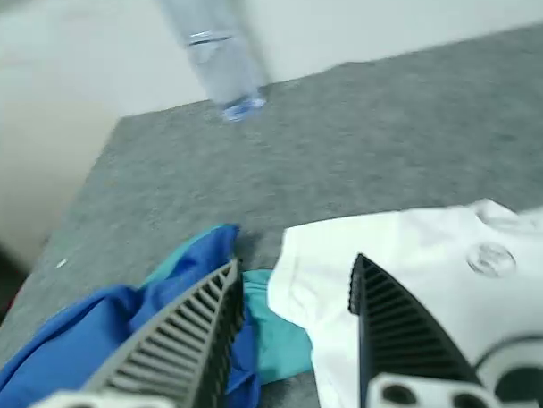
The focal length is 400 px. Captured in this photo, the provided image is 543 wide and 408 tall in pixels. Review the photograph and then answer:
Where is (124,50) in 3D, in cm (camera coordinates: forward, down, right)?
(57.7, -21.8, -20.9)

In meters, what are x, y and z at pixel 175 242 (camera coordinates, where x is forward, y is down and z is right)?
(0.438, 0.041, -0.104)

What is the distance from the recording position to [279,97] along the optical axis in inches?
21.22

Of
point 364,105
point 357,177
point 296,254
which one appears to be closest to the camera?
point 296,254

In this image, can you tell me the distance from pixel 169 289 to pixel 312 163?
7.73 inches

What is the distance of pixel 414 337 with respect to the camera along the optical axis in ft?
0.297

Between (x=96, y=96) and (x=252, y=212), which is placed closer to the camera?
(x=252, y=212)

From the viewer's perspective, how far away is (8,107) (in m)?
0.704

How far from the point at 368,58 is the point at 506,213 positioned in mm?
290

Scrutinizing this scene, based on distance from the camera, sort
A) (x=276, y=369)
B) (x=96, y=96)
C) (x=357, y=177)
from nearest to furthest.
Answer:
1. (x=276, y=369)
2. (x=357, y=177)
3. (x=96, y=96)

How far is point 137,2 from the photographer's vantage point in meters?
0.520

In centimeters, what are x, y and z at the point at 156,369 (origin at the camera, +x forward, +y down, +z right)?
(8.5, 3.4, -2.4)

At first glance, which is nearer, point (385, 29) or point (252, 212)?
point (252, 212)

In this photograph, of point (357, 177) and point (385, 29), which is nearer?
point (357, 177)

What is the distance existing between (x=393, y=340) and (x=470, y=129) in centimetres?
35.6

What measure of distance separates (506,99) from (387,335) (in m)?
0.389

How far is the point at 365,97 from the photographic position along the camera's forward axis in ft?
1.554

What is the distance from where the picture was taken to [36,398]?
0.973ft

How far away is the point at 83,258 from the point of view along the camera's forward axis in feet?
1.569

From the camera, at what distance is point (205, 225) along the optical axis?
0.437m

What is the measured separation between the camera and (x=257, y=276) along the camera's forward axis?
0.351 meters

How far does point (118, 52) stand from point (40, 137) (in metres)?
0.278

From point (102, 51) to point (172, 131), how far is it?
6.07 inches
